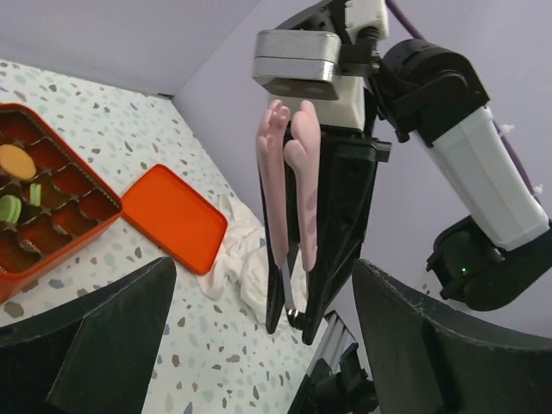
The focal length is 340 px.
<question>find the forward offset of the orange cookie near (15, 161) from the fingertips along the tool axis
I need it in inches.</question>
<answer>Approx. 8.1 in.</answer>
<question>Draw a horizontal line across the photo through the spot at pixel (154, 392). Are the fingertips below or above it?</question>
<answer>Above.</answer>
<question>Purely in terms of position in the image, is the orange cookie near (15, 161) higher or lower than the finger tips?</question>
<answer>Higher.</answer>
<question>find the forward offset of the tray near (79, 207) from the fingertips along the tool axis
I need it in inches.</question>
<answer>Approx. 7.7 in.</answer>
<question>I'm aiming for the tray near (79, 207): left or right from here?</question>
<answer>Left.</answer>
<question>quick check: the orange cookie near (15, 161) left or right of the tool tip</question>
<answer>Left.</answer>
